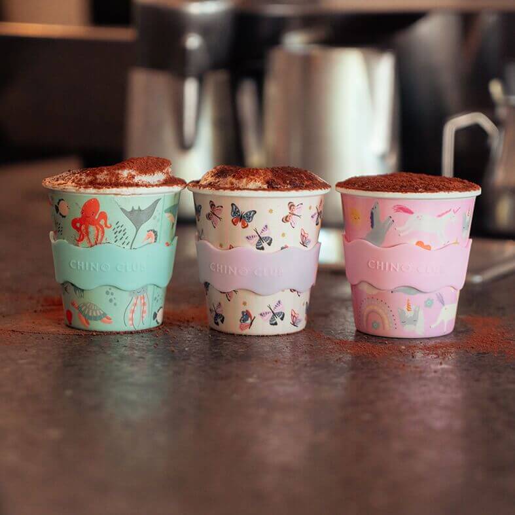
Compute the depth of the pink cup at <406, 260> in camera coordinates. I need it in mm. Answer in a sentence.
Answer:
The distance between the lens and the pink cup at <406, 260> is 643mm.
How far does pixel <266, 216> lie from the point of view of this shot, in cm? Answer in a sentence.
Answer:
The camera is separated from pixel <266, 216> by 63.8cm.
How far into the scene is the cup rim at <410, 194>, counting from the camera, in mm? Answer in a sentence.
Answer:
Relative to the camera, the cup rim at <410, 194> sits at a depth of 632mm.
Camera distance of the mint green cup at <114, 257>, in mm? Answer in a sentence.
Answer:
Looking through the camera, the mint green cup at <114, 257> is about 644mm away.
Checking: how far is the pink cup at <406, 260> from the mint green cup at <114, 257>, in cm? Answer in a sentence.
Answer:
The estimated distance from the mint green cup at <114, 257> to the pink cup at <406, 260> is 13.7cm.
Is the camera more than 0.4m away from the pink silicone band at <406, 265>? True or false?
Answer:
True
